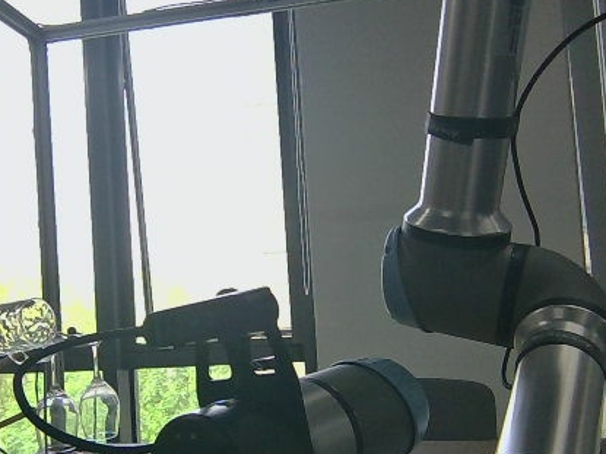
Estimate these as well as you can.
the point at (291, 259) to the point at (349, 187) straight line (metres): 0.43
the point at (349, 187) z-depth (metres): 2.56
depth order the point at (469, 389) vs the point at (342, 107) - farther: point at (342, 107)
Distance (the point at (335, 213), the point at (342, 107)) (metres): 0.40
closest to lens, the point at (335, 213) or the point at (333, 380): point at (333, 380)
